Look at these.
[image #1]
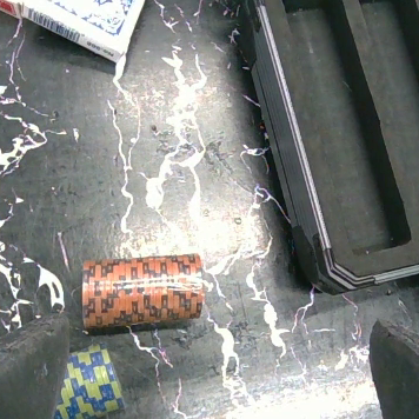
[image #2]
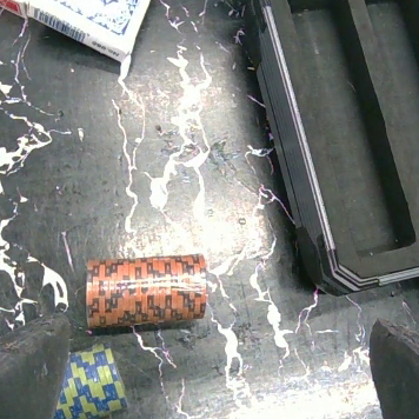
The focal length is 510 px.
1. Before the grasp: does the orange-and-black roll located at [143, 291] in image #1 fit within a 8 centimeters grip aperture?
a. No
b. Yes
b
